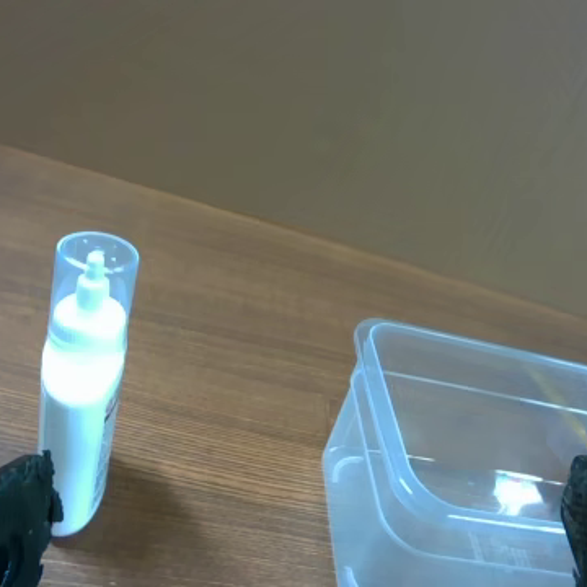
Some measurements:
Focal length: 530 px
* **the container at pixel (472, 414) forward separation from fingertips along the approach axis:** 20.5 centimeters
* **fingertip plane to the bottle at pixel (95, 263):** 11.2 centimeters
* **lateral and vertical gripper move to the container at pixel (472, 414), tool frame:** right by 10.4 centimeters, down by 15.0 centimeters
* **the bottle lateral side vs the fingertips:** left
